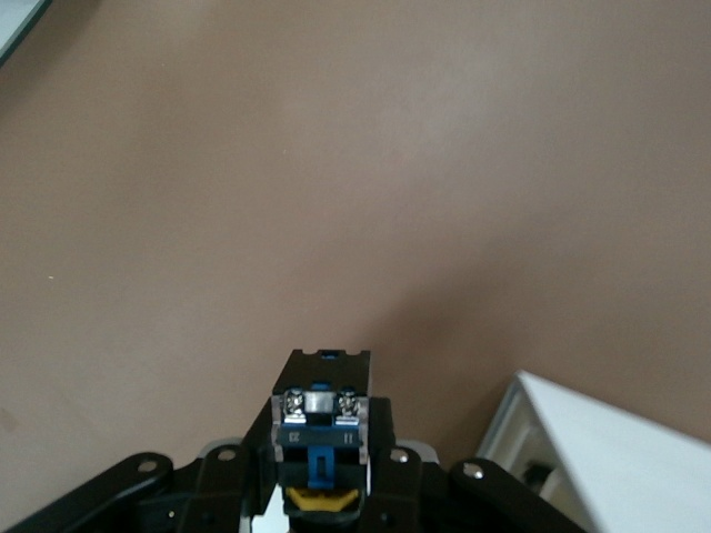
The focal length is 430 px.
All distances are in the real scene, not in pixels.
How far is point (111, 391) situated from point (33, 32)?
0.411 m

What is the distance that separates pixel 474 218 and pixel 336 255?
0.479 ft

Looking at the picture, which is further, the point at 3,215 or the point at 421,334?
the point at 3,215

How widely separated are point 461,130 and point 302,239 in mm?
192

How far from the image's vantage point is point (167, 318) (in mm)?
496

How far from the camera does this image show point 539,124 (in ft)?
1.311

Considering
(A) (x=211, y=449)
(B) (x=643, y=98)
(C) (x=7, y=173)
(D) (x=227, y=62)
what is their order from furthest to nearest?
(C) (x=7, y=173)
(D) (x=227, y=62)
(B) (x=643, y=98)
(A) (x=211, y=449)

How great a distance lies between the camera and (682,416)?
1.420 feet

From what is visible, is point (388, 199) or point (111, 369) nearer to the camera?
point (388, 199)

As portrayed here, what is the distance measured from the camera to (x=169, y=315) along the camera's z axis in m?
0.495

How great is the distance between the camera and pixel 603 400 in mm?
441

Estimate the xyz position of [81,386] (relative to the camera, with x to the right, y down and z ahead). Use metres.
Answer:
(-0.346, 0.149, 0.533)

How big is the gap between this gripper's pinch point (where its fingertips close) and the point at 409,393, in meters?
0.324

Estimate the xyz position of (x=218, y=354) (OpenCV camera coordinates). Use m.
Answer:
(-0.162, 0.100, 0.496)

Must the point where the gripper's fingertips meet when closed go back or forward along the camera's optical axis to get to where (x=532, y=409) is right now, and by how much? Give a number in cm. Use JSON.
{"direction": "forward", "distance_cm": 21.6}

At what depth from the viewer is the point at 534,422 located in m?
0.366

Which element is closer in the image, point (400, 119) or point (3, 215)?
point (400, 119)

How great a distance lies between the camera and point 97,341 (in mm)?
517

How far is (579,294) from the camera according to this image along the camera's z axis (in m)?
0.425

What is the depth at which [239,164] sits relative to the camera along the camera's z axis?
449 mm

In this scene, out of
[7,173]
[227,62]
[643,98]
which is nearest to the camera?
[643,98]

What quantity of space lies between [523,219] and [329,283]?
0.207 metres

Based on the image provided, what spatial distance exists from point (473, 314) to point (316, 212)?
19.4 centimetres

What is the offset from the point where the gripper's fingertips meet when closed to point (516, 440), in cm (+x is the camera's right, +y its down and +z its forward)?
(15.7, 9.9, 23.1)

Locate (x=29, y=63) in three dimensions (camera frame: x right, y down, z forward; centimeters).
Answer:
(-35.5, -22.1, 46.1)

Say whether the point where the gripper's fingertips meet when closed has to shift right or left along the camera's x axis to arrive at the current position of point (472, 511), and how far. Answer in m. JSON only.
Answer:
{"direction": "right", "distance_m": 0.038}

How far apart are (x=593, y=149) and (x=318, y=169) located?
0.864 feet
